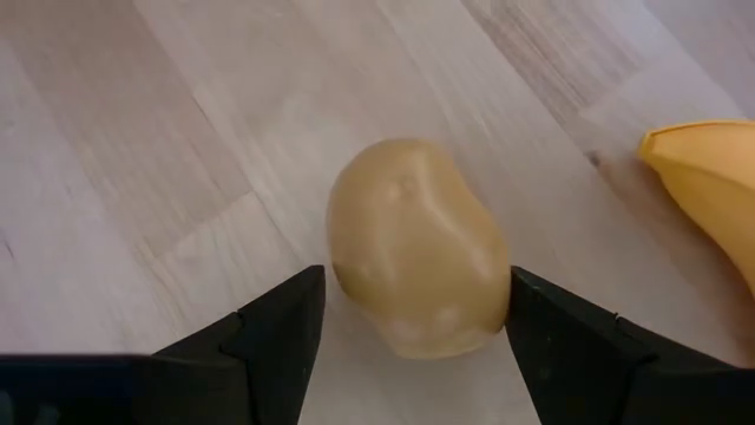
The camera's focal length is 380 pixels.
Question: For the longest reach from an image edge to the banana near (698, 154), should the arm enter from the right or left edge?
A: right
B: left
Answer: B

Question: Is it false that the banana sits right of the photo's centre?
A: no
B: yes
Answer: A

